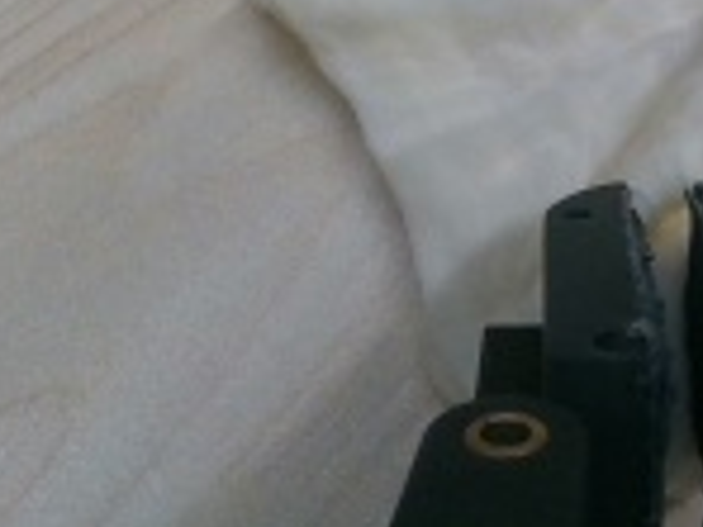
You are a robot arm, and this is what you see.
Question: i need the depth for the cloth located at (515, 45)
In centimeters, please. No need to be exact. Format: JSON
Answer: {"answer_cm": 11}

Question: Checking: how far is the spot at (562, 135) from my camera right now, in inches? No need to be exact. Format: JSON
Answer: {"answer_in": 4}

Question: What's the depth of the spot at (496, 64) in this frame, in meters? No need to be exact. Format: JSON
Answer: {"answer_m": 0.11}

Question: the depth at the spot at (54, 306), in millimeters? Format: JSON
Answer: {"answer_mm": 122}

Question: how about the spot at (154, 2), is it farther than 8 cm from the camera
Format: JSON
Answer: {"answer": true}

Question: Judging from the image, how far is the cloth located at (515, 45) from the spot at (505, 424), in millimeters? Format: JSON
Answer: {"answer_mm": 52}

